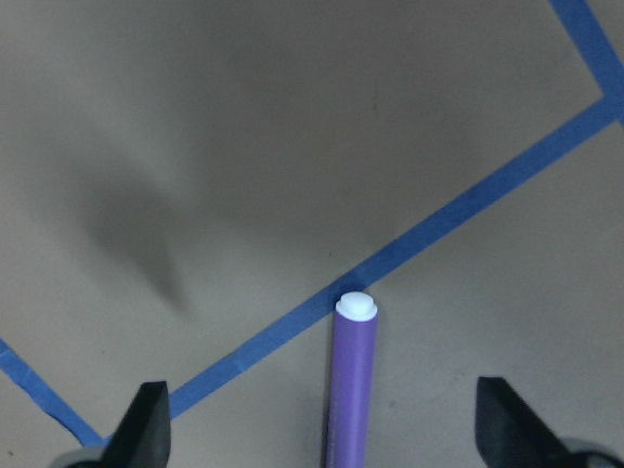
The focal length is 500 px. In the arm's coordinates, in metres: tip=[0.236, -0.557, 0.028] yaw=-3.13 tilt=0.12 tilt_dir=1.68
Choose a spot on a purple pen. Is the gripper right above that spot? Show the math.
Purple pen: pixel (355, 310)
Where the gripper would land: (311, 335)
Offset right in the image ≈ 0.015 m
Offset up in the image ≈ 0.015 m
Image right, in the arm's axes = (cos(yaw), sin(yaw)) = (cos(-3.13), sin(-3.13)) = (-1.000, -0.012)
Image up, in the arm's axes = (-sin(yaw), cos(yaw)) = (0.012, -1.000)
Move = offset right × image right + offset up × image up = 0.015 × (-1.000, -0.012) + 0.015 × (0.012, -1.000) = (-0.015, -0.015) m
Goal = tip + move = (0.236, -0.557) + (-0.015, -0.015) = (0.221, -0.572) m
Distance to move = √((-0.015)² + (-0.015)²) = 0.021 m
Lined up (within 0.02 m)? 0.021 ≥ 0.02, so no
